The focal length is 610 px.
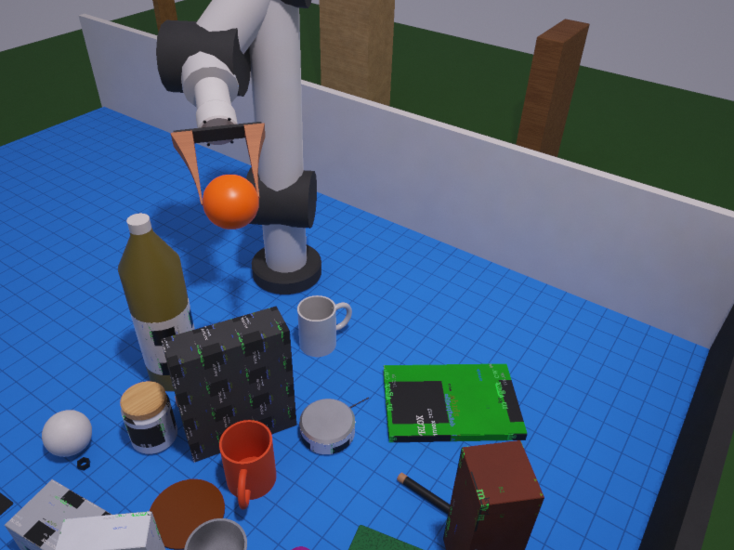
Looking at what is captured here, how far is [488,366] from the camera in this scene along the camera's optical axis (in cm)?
105.1

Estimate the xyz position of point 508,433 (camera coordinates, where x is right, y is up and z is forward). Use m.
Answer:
(0.218, -0.244, 0.944)

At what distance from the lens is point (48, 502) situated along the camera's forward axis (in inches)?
30.88

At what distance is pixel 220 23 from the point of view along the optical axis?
910mm

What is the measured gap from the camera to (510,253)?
49.92 inches

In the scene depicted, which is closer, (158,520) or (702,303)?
(158,520)

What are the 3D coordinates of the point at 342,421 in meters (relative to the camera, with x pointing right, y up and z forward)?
(-0.037, -0.222, 0.930)

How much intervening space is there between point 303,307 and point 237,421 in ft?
0.819

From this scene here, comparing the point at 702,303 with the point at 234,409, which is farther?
the point at 702,303

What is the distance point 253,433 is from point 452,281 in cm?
54.9

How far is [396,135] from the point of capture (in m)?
1.282

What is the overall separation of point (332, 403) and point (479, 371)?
263mm

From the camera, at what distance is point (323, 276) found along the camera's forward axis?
1256 millimetres

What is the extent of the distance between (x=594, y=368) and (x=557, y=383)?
0.270 ft

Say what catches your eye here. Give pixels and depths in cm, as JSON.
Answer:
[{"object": "book", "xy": [452, 403], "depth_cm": 98.6}, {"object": "box", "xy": [232, 377], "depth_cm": 83.8}, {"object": "marker", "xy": [424, 492], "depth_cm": 86.5}, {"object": "mug", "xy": [321, 331], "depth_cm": 104.2}]

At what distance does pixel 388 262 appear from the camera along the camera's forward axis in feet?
4.257

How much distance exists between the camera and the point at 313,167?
147.5 cm

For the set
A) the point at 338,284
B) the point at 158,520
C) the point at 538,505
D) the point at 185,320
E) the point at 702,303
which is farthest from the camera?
the point at 338,284
